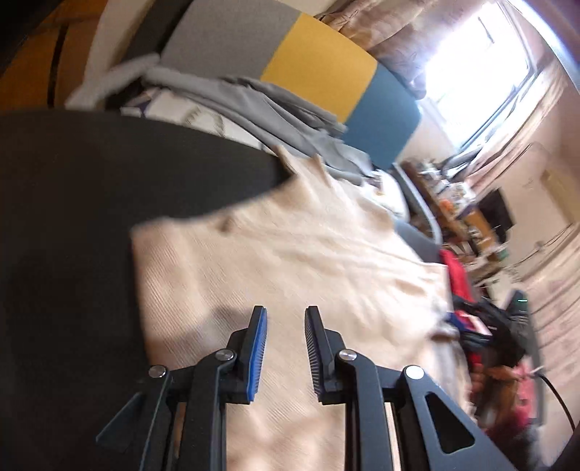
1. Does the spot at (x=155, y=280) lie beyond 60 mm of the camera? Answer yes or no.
Yes
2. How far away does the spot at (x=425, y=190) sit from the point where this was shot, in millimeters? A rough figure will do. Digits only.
1182
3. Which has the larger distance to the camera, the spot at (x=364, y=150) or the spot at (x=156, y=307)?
spot at (x=364, y=150)
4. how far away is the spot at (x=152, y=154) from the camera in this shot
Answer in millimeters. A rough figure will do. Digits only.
204
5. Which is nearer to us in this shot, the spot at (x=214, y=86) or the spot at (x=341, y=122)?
spot at (x=214, y=86)
